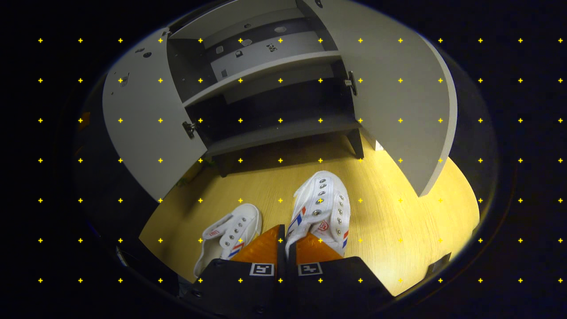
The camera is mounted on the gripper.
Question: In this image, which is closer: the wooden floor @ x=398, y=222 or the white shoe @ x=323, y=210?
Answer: The nearer one is the white shoe.

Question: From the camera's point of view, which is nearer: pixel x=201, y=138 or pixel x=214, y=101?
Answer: Pixel x=201, y=138 is nearer the lens.

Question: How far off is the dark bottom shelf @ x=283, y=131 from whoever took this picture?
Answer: The dark bottom shelf @ x=283, y=131 sits about 0.369 m away.

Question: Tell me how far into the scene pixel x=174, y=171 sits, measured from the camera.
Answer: Close to 0.286 m.

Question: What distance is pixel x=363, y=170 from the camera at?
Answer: That's 0.319 m.

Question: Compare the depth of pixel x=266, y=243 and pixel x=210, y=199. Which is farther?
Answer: The farther one is pixel x=210, y=199.

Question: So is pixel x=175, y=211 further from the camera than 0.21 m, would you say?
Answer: Yes

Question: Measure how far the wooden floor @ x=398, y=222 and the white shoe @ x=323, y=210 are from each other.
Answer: Looks like 0.192 m.

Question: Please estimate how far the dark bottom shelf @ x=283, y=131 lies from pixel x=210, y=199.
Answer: 0.329 m

